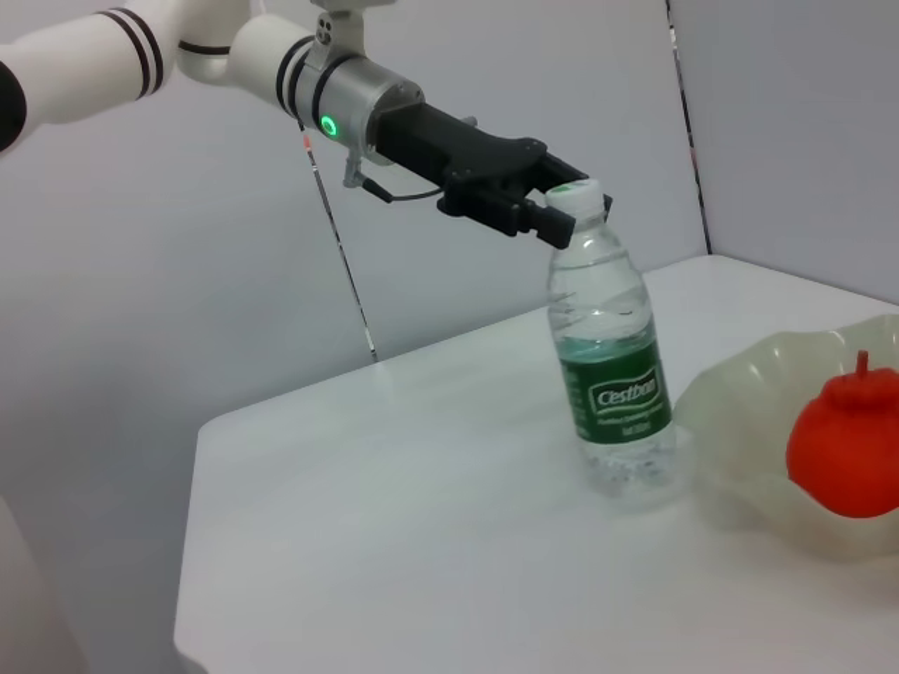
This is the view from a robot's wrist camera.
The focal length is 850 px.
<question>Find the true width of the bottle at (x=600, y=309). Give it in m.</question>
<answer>approx. 0.061 m</answer>
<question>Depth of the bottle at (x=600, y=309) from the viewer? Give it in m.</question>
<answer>approx. 0.511 m</answer>
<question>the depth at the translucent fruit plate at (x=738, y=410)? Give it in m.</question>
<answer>approx. 0.536 m</answer>
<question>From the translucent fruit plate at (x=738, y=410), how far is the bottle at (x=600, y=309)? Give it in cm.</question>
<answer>approx. 11.2 cm</answer>
